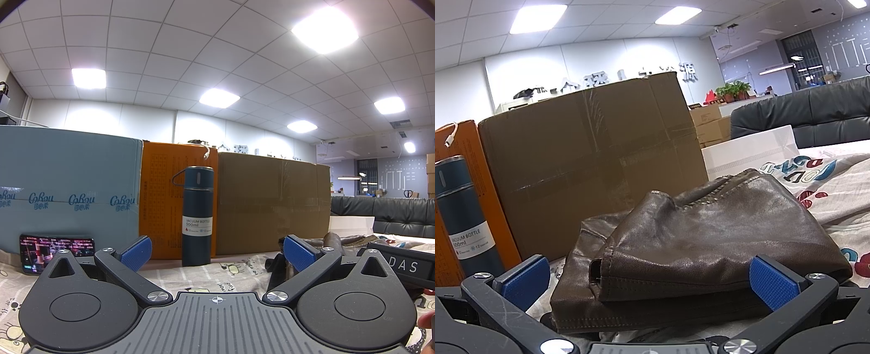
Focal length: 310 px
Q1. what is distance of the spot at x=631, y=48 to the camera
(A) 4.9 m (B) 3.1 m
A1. A

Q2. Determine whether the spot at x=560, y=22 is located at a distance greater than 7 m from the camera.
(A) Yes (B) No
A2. B

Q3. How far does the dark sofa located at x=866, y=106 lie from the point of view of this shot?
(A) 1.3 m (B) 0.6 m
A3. A

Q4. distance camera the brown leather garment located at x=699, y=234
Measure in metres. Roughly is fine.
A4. 0.3 m

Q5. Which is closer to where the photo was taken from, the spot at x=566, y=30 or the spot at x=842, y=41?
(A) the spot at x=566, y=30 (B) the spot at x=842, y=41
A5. A

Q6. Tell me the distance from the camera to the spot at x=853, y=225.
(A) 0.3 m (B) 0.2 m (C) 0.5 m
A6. A

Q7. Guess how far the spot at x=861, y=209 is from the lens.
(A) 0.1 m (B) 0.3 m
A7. B

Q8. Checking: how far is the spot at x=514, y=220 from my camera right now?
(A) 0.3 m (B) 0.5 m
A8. B

